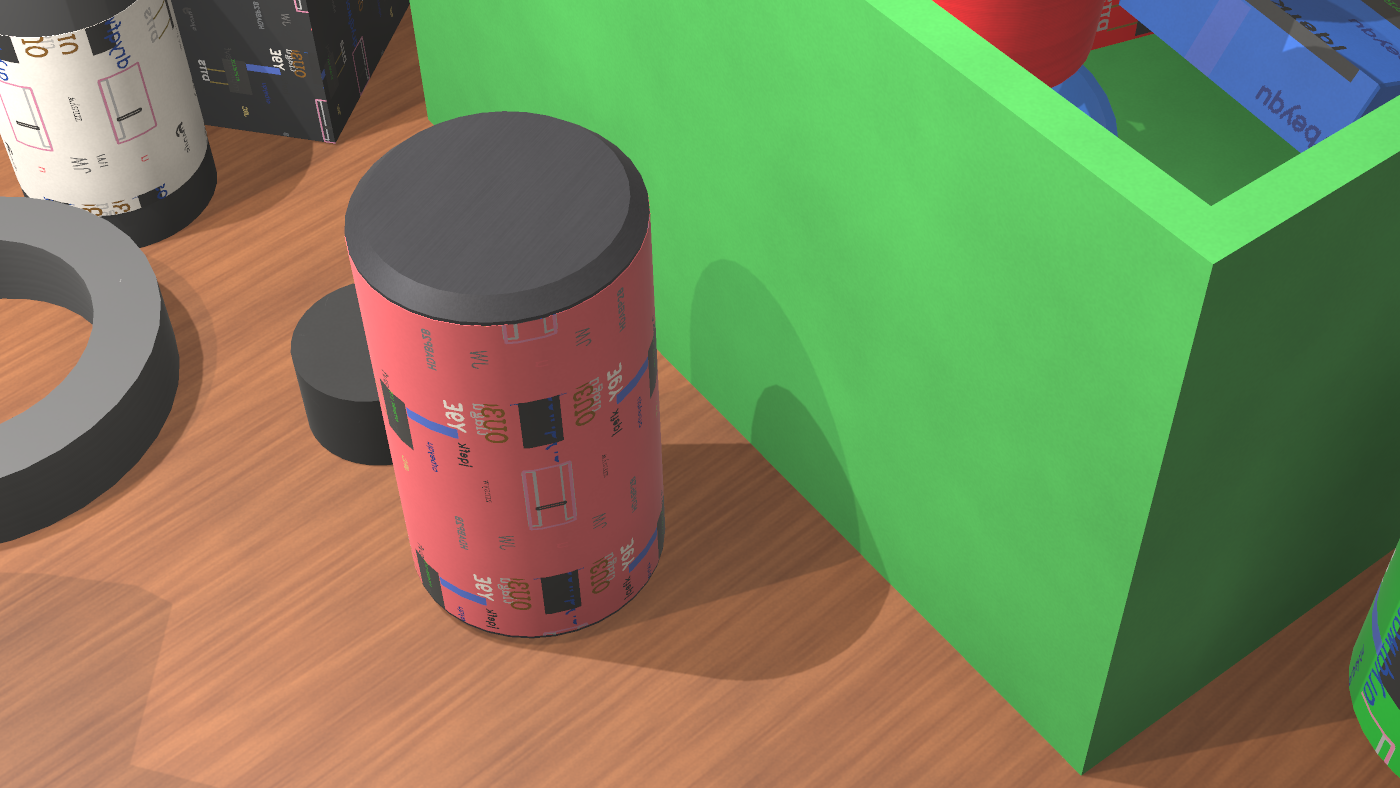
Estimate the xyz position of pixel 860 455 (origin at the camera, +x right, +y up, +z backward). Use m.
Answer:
(0.040, -0.015, -0.474)

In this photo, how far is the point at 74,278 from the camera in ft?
1.792

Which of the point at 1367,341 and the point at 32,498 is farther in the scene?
the point at 32,498

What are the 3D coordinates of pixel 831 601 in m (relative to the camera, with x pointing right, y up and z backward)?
(0.034, -0.053, -0.491)

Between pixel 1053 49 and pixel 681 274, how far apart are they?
0.119 meters

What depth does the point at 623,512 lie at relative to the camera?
45.9 centimetres

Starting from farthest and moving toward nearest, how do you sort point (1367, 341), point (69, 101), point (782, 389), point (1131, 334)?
1. point (69, 101)
2. point (782, 389)
3. point (1367, 341)
4. point (1131, 334)

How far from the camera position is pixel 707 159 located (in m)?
0.468

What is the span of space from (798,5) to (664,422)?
16.1cm

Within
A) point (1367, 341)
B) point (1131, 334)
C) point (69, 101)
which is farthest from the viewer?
point (69, 101)

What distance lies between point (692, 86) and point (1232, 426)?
154 millimetres

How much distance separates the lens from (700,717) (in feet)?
1.537

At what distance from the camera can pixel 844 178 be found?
418 millimetres

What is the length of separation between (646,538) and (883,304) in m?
0.092

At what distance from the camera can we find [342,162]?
0.605 metres

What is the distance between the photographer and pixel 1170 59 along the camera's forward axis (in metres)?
0.628

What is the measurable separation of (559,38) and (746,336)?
0.306 ft

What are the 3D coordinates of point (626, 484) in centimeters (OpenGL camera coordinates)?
(-1.7, -2.1, -45.3)

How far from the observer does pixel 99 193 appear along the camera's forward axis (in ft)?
1.844

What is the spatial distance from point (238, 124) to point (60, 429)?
0.487 feet

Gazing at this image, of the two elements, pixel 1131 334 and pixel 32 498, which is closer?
pixel 1131 334

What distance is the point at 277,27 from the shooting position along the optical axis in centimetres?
57.9
